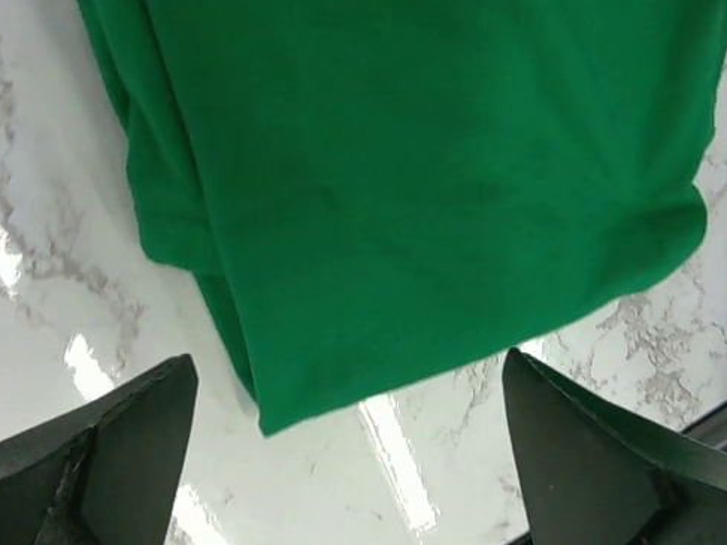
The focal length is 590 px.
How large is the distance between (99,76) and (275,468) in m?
0.161

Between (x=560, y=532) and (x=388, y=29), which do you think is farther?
(x=388, y=29)

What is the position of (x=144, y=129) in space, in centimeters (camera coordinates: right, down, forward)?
(-6.1, -4.0, 16.3)

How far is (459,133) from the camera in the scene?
18.6cm

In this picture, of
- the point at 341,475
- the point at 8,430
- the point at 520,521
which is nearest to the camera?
the point at 8,430

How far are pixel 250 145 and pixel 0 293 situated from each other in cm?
9.0

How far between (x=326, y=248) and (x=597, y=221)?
105mm

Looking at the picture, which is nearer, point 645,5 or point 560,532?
point 560,532

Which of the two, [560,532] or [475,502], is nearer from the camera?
[560,532]

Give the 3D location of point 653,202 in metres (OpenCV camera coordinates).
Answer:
(0.110, -0.026, 0.224)

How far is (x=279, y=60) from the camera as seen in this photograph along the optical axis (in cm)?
16.4

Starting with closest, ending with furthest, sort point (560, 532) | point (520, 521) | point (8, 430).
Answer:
1. point (560, 532)
2. point (8, 430)
3. point (520, 521)

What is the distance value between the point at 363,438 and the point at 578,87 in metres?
0.163

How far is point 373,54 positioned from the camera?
0.558 feet

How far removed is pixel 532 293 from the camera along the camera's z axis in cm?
21.8

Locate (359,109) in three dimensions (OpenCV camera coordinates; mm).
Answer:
(-1, -48, 175)

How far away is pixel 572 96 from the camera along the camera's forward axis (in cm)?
19.5

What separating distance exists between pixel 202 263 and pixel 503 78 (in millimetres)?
109

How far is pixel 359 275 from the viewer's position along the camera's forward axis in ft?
0.638

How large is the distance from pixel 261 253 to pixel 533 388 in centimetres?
9.3

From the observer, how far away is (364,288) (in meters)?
0.197

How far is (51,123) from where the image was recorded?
167 millimetres

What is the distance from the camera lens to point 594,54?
0.197 m
